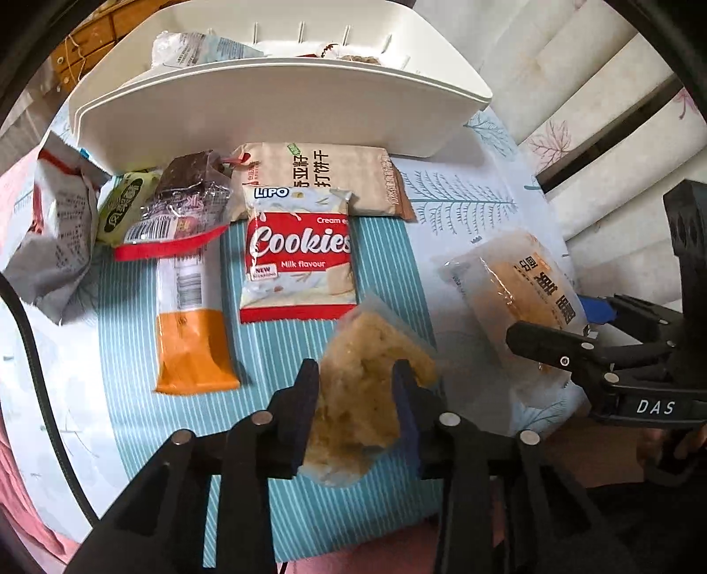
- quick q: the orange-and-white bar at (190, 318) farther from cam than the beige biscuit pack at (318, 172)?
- No
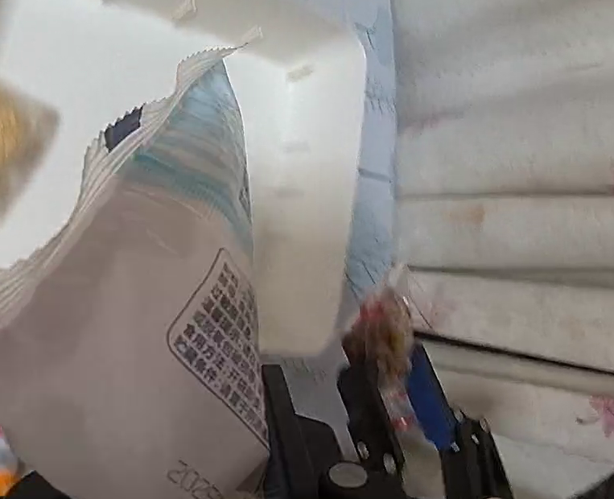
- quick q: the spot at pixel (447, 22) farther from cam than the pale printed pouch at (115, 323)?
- Yes
